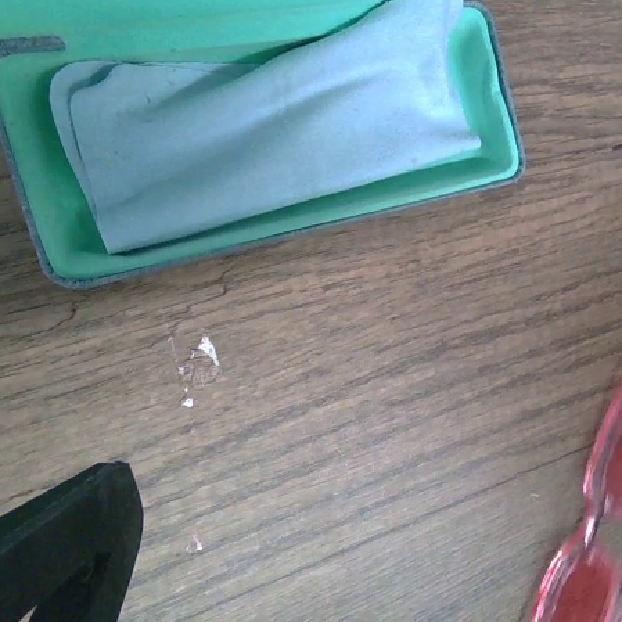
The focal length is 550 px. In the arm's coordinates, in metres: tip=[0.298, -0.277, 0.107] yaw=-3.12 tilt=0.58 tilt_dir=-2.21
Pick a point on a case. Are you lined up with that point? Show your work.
Case: pixel (43, 13)
Spot straight below the gripper: (282, 400)
Gap right in the image: about -0.067 m
Gap up in the image: about 0.108 m
Image right, in the arm's axes = (cos(yaw), sin(yaw)) = (cos(-3.12), sin(-3.12)) = (-1.000, -0.022)
Image up, in the arm's axes = (-sin(yaw), cos(yaw)) = (0.022, -1.000)
Move = gap right * image right + gap up * image up = -0.067 * (-1.000, -0.022) + 0.108 * (0.022, -1.000) = (0.069, -0.107) m
Goal = tip + move = (0.298, -0.277) + (0.069, -0.107) = (0.367, -0.384) m
Distance to move = sqrt(0.069^2 + (-0.107)^2) = 0.127 m
Lined up (within 0.02 m)? 0.127 >= 0.02, so no
